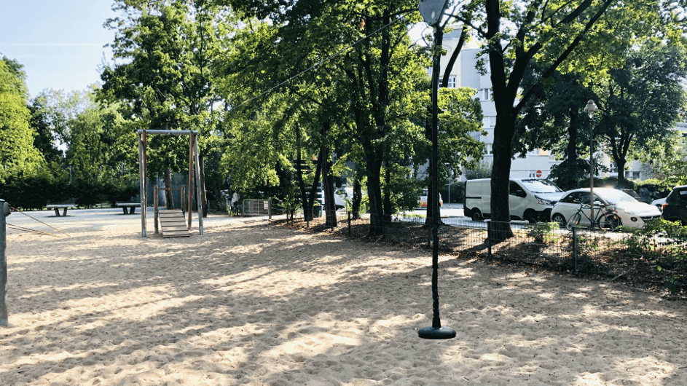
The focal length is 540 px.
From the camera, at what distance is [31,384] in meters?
4.80

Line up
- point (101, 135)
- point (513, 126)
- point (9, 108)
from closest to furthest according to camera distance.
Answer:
point (513, 126)
point (9, 108)
point (101, 135)

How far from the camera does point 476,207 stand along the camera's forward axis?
23.4 m

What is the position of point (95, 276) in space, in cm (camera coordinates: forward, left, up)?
(1100, 504, -169)

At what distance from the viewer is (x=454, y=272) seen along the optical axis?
35.6 ft

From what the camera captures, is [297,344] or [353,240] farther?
[353,240]

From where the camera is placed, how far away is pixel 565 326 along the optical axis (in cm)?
664

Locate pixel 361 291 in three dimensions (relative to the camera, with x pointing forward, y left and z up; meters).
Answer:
(9.11, -0.31, -1.66)

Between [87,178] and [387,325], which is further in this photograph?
[87,178]

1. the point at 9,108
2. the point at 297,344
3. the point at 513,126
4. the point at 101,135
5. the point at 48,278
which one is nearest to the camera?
the point at 297,344

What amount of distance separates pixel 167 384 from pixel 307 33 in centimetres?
1035

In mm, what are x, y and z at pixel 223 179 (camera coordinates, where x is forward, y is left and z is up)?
(38875, 8614, 966)

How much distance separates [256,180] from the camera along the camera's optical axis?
2997cm

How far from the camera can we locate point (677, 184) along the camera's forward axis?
8836 millimetres

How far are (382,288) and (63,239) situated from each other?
1451cm

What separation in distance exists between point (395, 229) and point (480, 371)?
37.6 ft

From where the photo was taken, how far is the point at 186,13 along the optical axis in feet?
104

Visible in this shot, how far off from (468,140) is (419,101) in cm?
203

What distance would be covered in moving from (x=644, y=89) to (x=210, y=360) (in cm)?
3375

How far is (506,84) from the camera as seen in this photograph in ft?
49.4

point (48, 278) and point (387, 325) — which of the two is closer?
point (387, 325)

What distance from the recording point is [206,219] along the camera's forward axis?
3023cm

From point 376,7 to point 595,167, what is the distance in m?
25.8
